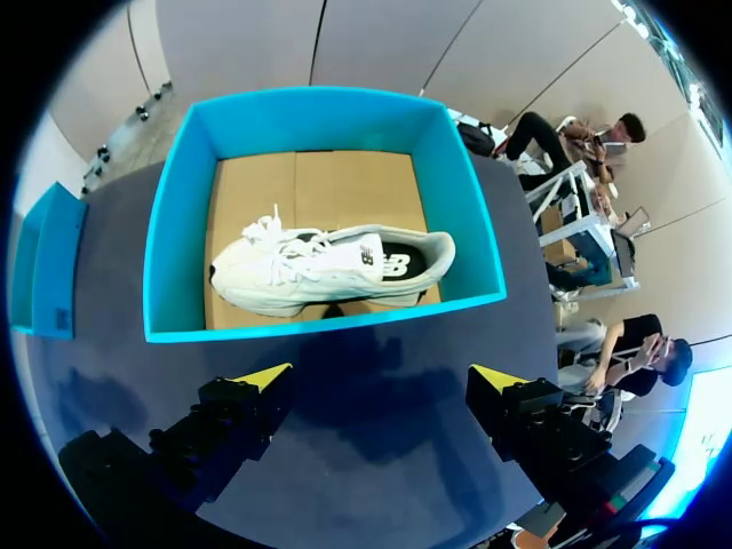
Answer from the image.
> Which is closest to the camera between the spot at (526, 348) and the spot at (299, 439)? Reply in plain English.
That would be the spot at (299, 439).
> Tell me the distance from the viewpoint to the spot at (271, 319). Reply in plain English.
The depth is 11.6 in.
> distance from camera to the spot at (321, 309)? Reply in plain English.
Estimated at 12.5 in.
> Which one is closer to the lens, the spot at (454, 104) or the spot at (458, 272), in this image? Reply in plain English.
The spot at (458, 272), it seems.
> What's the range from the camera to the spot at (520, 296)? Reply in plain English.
It's about 16.9 in away.
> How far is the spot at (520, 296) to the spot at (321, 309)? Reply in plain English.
Roughly 14.9 in in a straight line.
